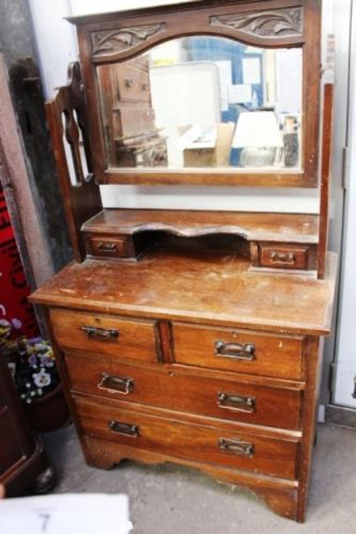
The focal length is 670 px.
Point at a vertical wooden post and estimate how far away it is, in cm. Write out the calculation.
Position in the image: (325, 178)
Opposite edges: (321, 277), (329, 83)
Span in the image = √((329 − 321)² + (277 − 83)²) = 194 px
Actual span ≈ 59.0 cm
Depth = focal length × actual span ÷ span in the image = 670 × 59.0 ÷ 194 = 203.8 cm
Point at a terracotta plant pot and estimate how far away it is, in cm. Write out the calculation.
Position in the image: (48, 411)
Opposite edges: (31, 427), (64, 397)
Span in the image = √((64 − 31)² + (427 − 397)²) = 45 px
Actual span ≈ 19.1 cm
Depth = focal length × actual span ÷ span in the image = 670 × 19.1 ÷ 45 = 284.4 cm
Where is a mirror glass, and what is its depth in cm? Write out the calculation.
Position in the image: (204, 106)
Opposite edges: (101, 108), (300, 104)
Span in the image = √((300 − 101)² + (108 − 104)²) = 199 px
Actual span ≈ 67.3 cm
Depth = focal length × actual span ÷ span in the image = 670 × 67.3 ÷ 199 = 226.6 cm
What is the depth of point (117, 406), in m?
2.424
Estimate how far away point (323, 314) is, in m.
2.011
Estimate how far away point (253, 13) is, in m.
2.089
